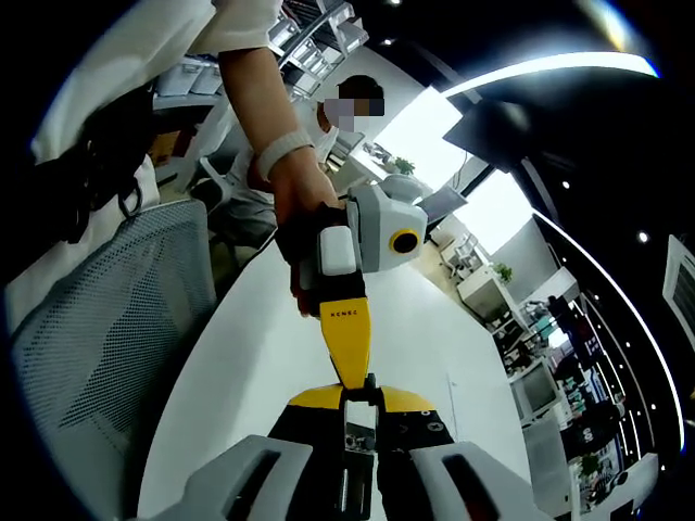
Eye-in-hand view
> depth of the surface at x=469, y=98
The camera is 266.4 centimetres from the surface at x=469, y=98.
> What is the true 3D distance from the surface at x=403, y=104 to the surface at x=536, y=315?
Close to 480.1 centimetres.
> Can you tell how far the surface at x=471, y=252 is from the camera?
Estimated at 437.9 centimetres.
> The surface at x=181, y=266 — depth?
It's roughly 21.5 centimetres from the lens.
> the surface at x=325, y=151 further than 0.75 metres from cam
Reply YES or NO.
YES
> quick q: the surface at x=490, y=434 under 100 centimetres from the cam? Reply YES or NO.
YES
